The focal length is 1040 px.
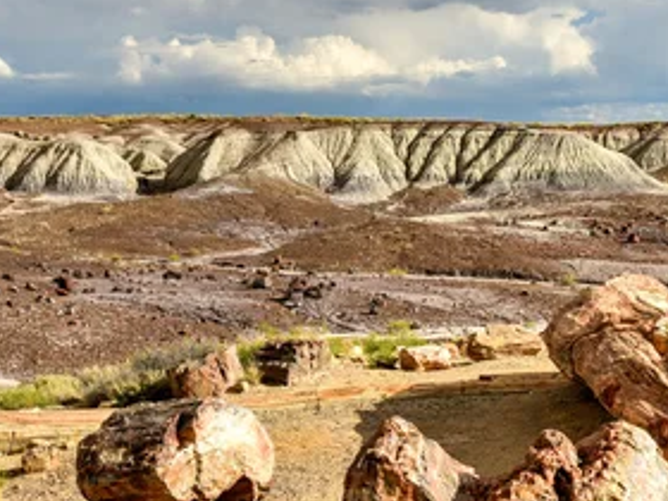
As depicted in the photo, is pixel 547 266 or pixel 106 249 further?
pixel 106 249

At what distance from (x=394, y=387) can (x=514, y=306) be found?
75.9 ft

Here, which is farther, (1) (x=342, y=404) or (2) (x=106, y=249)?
(2) (x=106, y=249)

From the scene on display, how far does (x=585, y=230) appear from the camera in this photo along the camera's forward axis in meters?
59.5

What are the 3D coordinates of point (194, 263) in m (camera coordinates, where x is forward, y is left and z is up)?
(49.94, 6.46, -0.62)

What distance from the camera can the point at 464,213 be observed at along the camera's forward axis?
74492mm

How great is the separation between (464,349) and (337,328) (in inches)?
591

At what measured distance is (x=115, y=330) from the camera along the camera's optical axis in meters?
31.2

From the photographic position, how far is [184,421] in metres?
10.4

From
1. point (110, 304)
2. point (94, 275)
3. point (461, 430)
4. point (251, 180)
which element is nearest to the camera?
point (461, 430)

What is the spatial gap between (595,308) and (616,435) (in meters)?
5.81

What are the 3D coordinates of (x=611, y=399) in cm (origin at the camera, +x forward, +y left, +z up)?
(1062, -289, -156)

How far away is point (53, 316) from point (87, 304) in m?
1.75

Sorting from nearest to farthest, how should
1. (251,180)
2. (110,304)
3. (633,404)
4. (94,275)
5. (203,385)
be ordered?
(633,404), (203,385), (110,304), (94,275), (251,180)

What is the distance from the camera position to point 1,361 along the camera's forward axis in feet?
92.2

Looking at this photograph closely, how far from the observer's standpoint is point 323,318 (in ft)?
113

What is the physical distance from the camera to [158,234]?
59.0m

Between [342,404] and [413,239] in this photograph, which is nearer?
[342,404]

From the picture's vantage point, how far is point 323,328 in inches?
1244

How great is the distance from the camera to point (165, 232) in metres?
59.8

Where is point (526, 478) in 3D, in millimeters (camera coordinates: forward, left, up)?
(6898, -1288, -1533)

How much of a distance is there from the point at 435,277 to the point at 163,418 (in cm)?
3500

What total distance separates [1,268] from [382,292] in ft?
49.4
